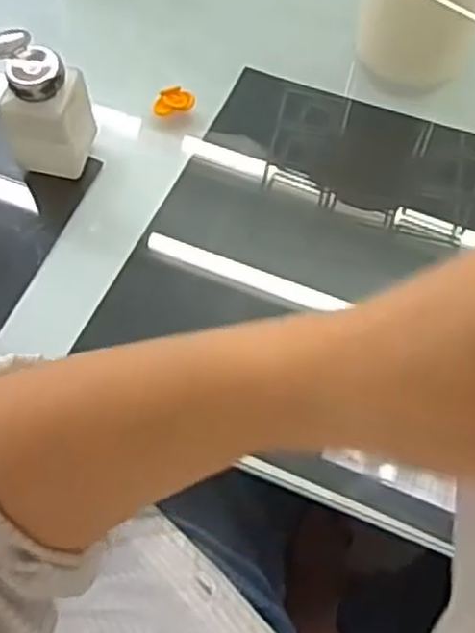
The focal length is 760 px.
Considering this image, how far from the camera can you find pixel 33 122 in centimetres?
54.9

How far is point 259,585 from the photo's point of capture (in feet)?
1.880

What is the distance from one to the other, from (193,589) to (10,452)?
26.3cm

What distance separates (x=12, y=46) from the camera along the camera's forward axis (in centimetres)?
53.3

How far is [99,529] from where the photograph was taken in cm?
31.6

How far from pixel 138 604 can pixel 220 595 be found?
0.194 feet

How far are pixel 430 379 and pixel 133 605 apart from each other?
1.278 ft

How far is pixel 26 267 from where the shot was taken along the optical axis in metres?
0.571

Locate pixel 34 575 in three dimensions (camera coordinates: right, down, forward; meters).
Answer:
(-0.077, 0.097, 0.302)

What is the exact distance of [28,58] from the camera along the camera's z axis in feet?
1.720

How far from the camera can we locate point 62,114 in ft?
1.799

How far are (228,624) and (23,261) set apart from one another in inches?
11.28

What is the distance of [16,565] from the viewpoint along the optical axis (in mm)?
295

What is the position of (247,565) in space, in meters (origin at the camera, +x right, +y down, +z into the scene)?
(0.007, 0.174, 0.570)

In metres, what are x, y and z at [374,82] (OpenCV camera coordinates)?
(0.124, -0.214, 0.675)

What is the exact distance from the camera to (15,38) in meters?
0.535
